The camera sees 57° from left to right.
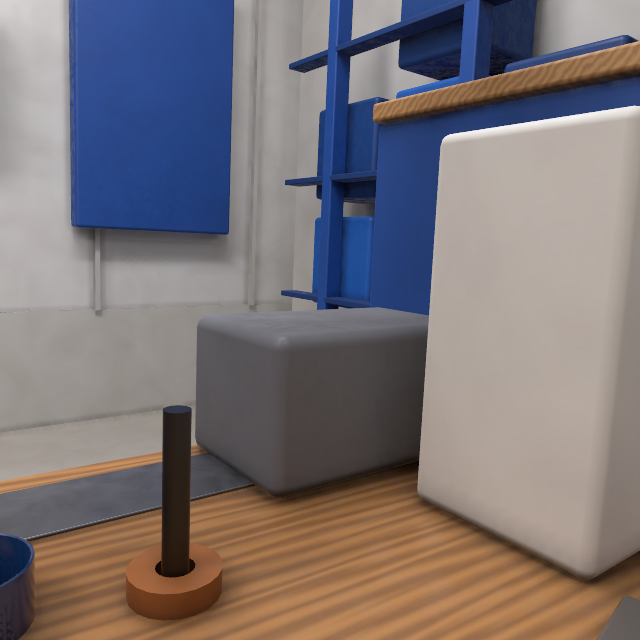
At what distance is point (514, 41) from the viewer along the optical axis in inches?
101.66

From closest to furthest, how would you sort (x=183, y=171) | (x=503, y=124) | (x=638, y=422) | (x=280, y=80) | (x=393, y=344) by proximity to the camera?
(x=638, y=422)
(x=393, y=344)
(x=503, y=124)
(x=183, y=171)
(x=280, y=80)

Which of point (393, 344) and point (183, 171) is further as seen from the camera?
point (183, 171)

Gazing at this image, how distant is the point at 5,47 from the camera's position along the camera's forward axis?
320.3 cm

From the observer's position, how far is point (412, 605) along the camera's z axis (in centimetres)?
55.9

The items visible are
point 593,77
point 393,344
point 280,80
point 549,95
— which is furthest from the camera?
point 280,80

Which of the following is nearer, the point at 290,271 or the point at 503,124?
the point at 503,124

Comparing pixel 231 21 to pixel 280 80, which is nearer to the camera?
pixel 231 21

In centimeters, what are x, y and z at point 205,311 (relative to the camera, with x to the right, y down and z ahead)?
(-80.0, -5.9, 410.9)

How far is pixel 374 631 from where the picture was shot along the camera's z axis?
519 mm

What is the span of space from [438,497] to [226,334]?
36.4cm

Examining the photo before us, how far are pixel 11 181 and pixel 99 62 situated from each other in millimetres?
842

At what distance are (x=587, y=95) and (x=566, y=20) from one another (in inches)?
68.82

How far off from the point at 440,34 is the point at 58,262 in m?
2.46

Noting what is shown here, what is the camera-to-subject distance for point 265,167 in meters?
4.27

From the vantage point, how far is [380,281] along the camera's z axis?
5.338ft

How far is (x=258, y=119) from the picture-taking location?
413.2 cm

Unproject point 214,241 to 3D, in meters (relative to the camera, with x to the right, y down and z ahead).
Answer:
(-0.737, -0.548, 4.103)

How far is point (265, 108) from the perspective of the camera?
4.21 m

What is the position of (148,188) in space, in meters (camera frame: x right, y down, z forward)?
(-1.058, -0.811, 3.624)

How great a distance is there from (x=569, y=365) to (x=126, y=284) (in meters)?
3.51

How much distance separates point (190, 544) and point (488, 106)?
1.14m

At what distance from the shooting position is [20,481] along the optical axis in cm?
79.7
